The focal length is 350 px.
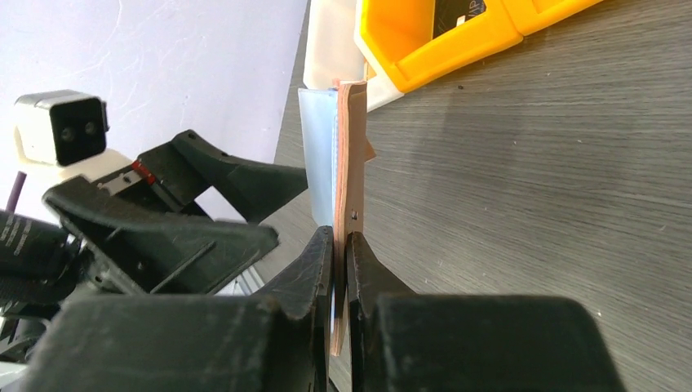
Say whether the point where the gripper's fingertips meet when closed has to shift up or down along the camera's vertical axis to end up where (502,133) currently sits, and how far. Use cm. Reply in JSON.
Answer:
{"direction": "up", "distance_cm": 6.5}

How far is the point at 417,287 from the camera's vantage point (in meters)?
0.320

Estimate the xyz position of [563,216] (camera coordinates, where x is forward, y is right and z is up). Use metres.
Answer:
(0.220, 0.135, -0.012)

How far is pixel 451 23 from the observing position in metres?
0.312

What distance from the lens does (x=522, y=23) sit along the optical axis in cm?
22.1

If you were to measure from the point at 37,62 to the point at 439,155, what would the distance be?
0.644 meters

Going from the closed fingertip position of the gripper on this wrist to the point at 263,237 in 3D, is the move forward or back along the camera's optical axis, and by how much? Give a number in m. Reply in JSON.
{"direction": "forward", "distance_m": 0.045}

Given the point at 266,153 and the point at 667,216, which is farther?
the point at 266,153

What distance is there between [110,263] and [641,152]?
11.73 inches

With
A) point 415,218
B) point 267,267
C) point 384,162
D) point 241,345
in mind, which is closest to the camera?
point 241,345

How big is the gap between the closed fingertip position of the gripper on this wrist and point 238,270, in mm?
85

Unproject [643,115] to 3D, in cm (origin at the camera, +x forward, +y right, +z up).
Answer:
(19.1, 16.2, 4.5)

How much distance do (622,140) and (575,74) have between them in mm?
54

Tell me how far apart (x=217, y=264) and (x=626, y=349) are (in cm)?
22.7

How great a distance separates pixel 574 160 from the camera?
0.219 metres

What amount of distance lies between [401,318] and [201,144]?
29.0cm

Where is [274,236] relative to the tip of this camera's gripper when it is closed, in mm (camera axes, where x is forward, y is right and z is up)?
(47, -38, -5)

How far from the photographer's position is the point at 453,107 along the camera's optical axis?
0.311 meters

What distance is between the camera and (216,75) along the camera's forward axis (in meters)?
0.679

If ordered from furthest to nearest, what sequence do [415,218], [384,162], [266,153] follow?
[266,153] > [384,162] > [415,218]

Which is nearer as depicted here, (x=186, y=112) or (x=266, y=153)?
(x=186, y=112)

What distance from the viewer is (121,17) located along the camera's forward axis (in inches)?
23.17

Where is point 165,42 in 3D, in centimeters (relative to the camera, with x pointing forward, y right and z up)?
(62.7, -32.8, 27.8)

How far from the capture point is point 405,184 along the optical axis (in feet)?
1.160

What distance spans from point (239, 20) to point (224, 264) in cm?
62.3

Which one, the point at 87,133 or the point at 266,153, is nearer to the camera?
the point at 87,133

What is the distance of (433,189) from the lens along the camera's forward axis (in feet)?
1.047
